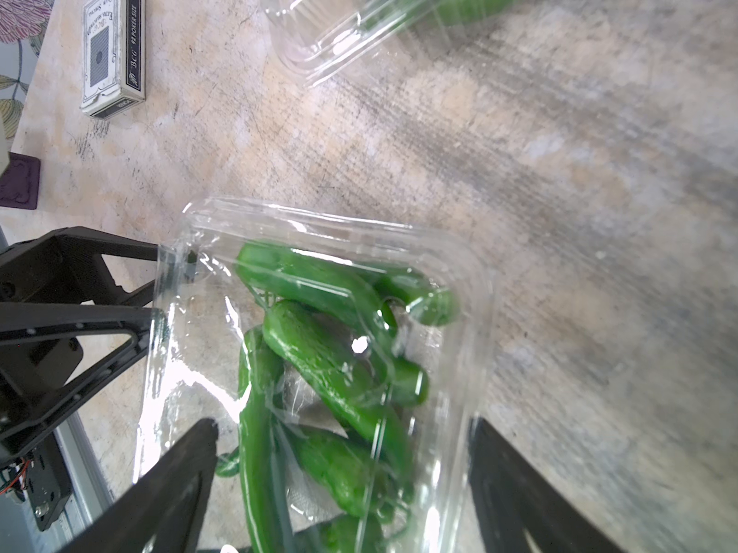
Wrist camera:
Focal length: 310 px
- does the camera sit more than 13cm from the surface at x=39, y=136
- yes
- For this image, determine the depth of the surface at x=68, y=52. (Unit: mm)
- The depth is 279mm.
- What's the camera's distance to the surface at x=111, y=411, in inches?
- 10in from the camera.
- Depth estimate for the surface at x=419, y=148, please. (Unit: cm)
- Estimated at 15cm.
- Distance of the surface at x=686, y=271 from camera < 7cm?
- no
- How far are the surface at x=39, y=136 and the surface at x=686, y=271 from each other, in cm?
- That's roughly 53cm.
